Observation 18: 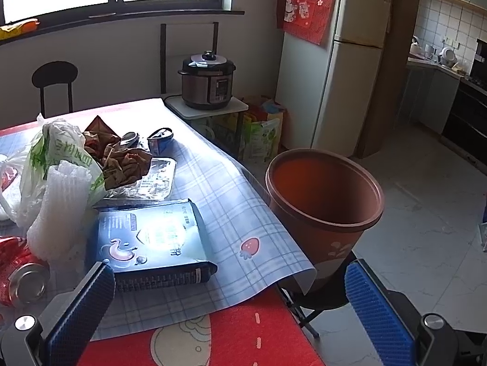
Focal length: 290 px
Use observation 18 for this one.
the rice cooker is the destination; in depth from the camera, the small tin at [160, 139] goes farther
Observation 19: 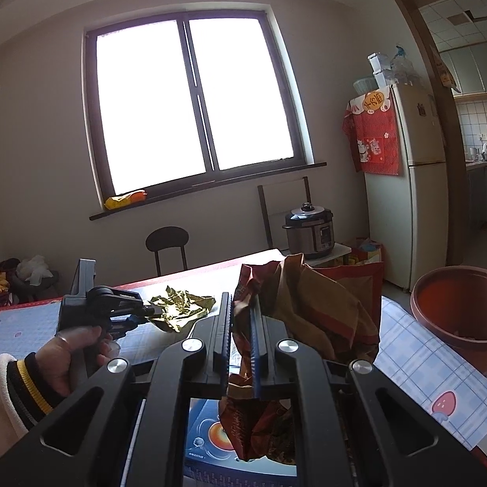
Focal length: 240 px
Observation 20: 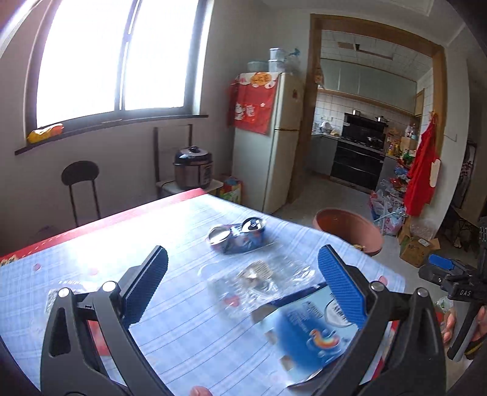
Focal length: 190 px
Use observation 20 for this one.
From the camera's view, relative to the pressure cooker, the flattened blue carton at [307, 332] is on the right.
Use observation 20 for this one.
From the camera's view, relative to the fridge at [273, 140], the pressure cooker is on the left.
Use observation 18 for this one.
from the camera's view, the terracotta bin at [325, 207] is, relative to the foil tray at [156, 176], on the right.
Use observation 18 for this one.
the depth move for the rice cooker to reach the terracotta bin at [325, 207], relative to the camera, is closer
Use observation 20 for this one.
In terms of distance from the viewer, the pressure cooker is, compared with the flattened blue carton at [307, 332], farther.
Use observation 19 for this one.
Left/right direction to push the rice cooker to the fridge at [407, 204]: right.
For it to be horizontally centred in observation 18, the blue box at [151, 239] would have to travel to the right.
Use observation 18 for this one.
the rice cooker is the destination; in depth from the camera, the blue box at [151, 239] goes farther
